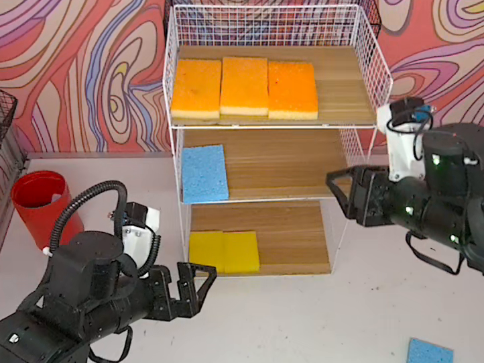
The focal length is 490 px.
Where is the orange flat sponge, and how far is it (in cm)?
(196, 92), 70.7 cm
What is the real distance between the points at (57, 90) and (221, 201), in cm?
55.5
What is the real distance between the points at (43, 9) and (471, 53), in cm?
91.2
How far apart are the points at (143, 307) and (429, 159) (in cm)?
35.8
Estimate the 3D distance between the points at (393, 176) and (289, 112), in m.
0.194
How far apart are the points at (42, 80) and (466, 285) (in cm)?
101.8
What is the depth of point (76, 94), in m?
1.139
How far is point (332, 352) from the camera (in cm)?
90.5
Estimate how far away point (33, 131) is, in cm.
122.1
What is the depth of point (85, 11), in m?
0.994
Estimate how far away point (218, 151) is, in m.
0.881
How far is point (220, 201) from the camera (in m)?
0.819
